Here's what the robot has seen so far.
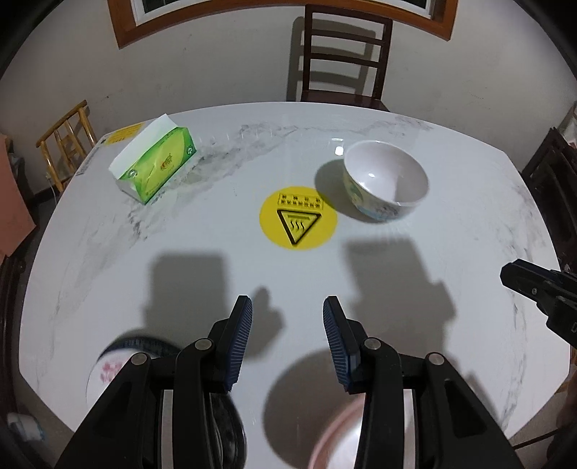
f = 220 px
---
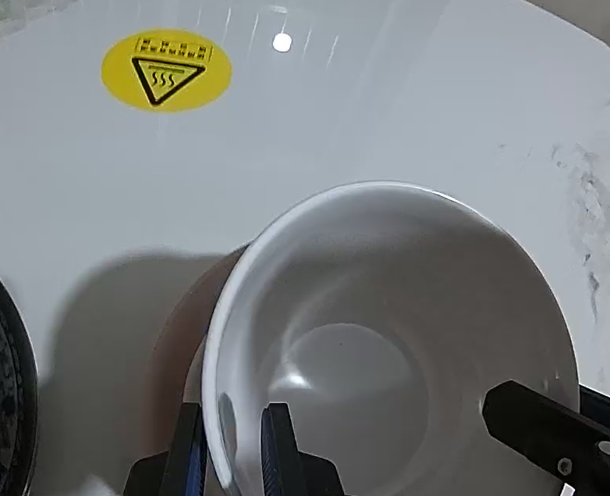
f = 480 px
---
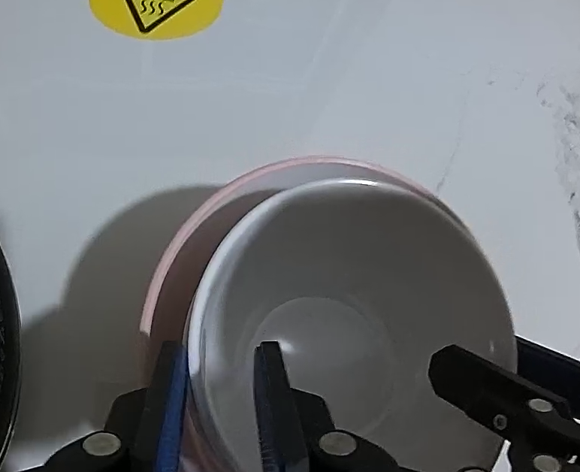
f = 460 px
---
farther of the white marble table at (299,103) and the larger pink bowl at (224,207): The white marble table.
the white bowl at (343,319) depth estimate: 17.7 centimeters.
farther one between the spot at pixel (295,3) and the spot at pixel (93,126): The spot at pixel (295,3).
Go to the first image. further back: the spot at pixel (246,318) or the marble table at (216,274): The marble table at (216,274).
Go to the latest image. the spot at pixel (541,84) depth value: 41.0 centimeters.
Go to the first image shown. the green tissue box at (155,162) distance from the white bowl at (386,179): 34.6 centimeters.
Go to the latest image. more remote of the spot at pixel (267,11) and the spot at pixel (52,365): The spot at pixel (267,11).
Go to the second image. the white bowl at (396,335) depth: 17.2 centimeters.
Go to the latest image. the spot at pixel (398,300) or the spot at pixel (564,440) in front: The spot at pixel (564,440).
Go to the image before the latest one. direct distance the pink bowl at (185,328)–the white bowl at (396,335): 7.6 centimeters.
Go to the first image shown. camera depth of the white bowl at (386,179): 29.6 centimeters.
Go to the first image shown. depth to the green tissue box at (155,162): 27.4 centimeters.
